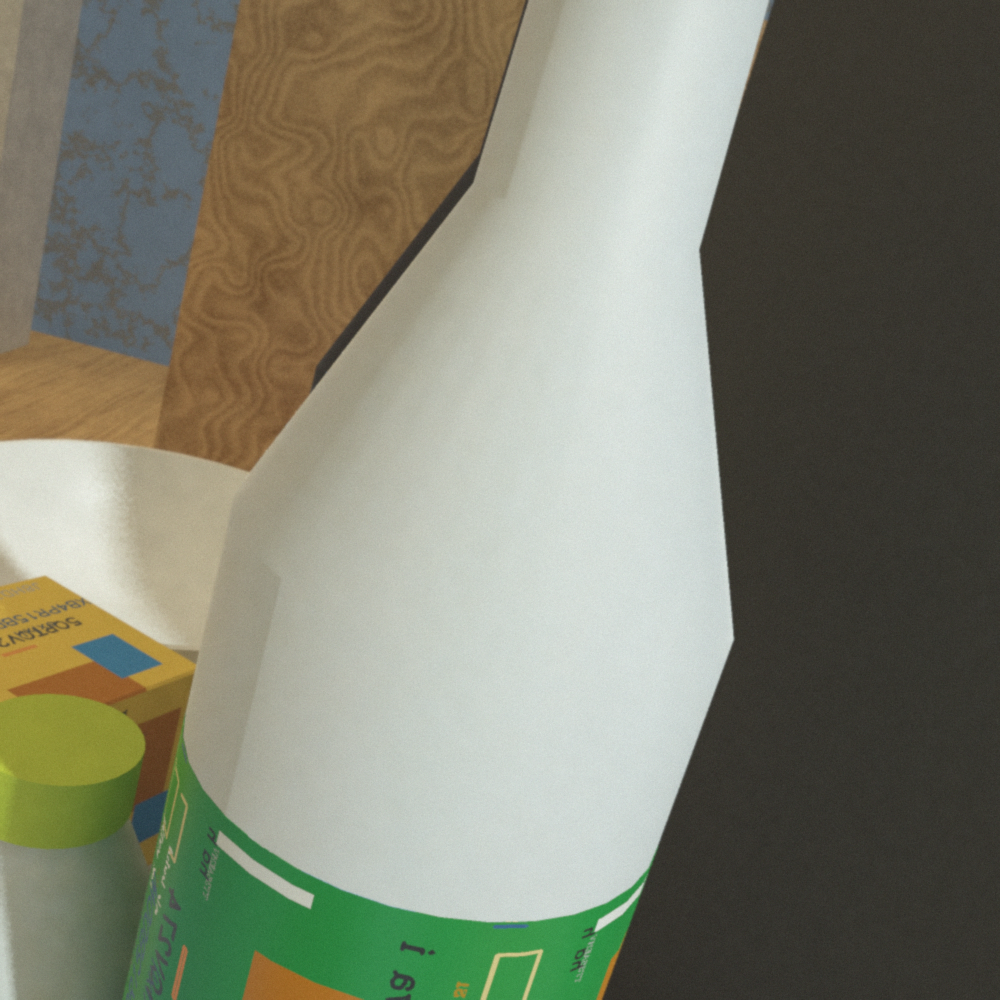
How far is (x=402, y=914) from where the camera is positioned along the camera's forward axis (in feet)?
0.515

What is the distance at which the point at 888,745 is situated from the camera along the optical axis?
11.74 inches

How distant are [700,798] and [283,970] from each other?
213mm

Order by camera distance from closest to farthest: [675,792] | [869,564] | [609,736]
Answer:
1. [609,736]
2. [675,792]
3. [869,564]

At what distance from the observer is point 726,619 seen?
171mm

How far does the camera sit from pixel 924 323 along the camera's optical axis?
299 mm

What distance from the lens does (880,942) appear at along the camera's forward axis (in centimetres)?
29.5

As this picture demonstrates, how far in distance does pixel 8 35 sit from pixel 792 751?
323.3 cm

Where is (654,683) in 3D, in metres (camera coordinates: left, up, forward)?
(-0.020, -0.023, 0.155)

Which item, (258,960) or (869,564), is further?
(869,564)

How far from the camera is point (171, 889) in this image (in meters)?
0.177

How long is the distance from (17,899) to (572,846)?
10.9 centimetres

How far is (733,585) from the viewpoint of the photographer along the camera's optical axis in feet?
1.152

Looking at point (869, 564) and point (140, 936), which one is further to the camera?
point (869, 564)

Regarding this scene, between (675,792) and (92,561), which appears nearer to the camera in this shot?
(675,792)

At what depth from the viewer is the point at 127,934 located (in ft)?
0.735

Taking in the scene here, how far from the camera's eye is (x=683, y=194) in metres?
0.154

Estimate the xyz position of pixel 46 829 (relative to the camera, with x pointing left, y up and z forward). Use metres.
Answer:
(0.078, -0.057, 0.210)

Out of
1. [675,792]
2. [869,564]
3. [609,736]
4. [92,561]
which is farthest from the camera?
[92,561]

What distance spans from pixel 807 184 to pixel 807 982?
21.3 centimetres

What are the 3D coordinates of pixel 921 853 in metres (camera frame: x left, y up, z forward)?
(-0.099, -0.083, 0.287)

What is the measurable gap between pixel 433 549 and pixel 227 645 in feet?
0.119

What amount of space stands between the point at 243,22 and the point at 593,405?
700mm
